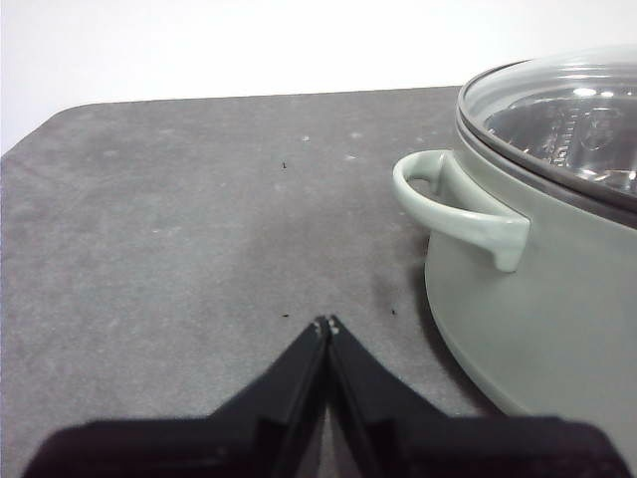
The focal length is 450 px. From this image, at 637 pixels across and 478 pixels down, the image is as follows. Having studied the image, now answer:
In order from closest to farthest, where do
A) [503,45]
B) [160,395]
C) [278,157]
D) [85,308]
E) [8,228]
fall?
[160,395] → [85,308] → [8,228] → [278,157] → [503,45]

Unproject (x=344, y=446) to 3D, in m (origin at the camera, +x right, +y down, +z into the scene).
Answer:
(0.004, 0.043, 0.094)

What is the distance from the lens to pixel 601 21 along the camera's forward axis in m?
0.740

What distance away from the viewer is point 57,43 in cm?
68.2

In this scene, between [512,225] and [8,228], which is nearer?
[512,225]

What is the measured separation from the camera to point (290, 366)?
98mm

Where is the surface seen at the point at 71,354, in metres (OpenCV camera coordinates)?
(-0.157, 0.071, 0.281)

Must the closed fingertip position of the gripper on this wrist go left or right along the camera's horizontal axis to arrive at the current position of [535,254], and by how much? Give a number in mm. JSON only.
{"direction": "right", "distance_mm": 80}

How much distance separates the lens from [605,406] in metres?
0.171

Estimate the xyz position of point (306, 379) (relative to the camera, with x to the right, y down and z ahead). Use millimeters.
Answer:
(-4, 28, 92)

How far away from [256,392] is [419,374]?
0.192 m

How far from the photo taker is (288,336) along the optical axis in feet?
0.946

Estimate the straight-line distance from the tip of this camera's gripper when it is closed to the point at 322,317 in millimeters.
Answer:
4

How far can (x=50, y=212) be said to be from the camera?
432mm

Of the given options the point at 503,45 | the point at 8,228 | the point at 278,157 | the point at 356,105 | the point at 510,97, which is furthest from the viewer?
the point at 503,45

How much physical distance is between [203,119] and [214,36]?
0.489 feet

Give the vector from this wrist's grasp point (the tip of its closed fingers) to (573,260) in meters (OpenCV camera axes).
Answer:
(0.088, -0.020, 0.028)

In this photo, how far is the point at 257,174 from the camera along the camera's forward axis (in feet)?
1.616

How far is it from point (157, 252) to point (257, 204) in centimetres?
10.6

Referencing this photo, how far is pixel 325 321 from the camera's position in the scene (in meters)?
0.127

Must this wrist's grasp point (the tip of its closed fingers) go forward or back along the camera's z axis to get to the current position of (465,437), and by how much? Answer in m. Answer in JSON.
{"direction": "back", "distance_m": 0.079}

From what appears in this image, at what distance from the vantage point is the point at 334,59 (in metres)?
0.737

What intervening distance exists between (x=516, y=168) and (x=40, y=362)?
11.21 inches

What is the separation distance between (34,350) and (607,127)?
394 mm

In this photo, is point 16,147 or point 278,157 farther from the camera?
point 16,147

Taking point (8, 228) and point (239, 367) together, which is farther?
point (8, 228)

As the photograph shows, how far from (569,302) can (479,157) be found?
6.8cm
